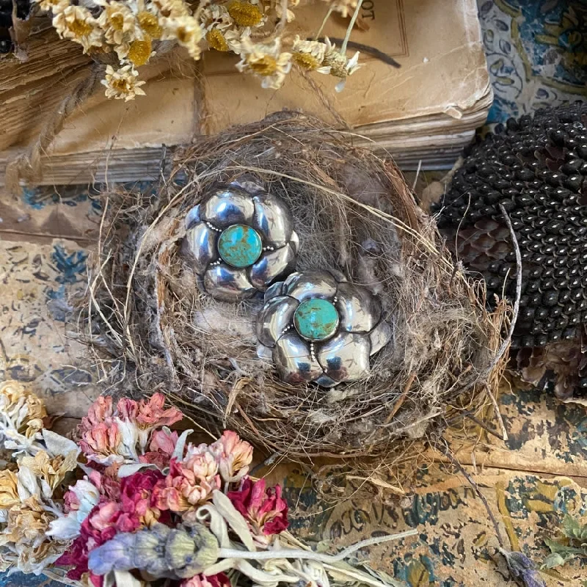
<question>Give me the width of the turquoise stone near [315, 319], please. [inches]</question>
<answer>Somewhere near 0.4 inches.</answer>
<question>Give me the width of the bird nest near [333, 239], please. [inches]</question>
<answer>Somewhere near 3.8 inches.</answer>
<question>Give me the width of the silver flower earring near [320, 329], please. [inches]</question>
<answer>Somewhere near 1.2 inches.</answer>
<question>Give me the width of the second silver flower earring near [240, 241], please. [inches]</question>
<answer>Somewhere near 1.0 inches.</answer>
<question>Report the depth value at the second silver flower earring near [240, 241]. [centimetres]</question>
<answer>Maybe 19.3 centimetres.</answer>
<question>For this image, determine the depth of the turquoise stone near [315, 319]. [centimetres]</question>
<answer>The turquoise stone near [315, 319] sits about 19.1 centimetres away.</answer>
